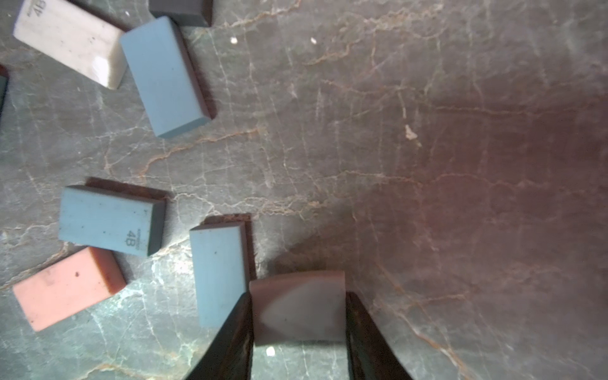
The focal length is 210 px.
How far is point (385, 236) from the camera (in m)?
0.107
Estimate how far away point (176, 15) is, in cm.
9.6
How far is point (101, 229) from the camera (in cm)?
10.1
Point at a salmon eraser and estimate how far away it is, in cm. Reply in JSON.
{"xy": [85, 279], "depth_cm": 10.2}
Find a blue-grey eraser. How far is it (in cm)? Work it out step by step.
Pixel: (106, 219)
Endpoints: (106, 249), (116, 192)
Size in pixels = √((116 − 106)² + (249 − 192)²) = 58 px
True size ≈ 2.6 cm
Depth = focal length × true size ÷ size in pixels = 210 × 2.6 ÷ 58 = 9.4 cm
